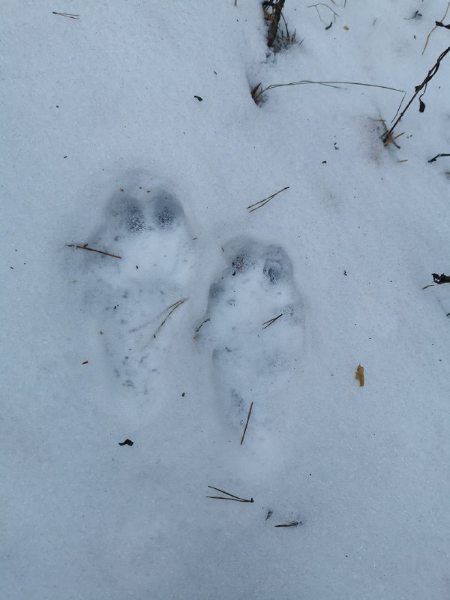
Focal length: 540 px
> How long is the scattered pine needle at x=92, y=250 please?
about 4.6 cm
> Width of the footprint in snow at x=137, y=275 please.
about 8.5 cm
> From the image, estimate how long the footprint in snow at x=137, y=275 really is.
about 16.8 cm
> Could you tell me how far apart the scattered pine needle at x=92, y=250 and the footprint in snow at x=137, y=275 really are?
about 4.3 cm
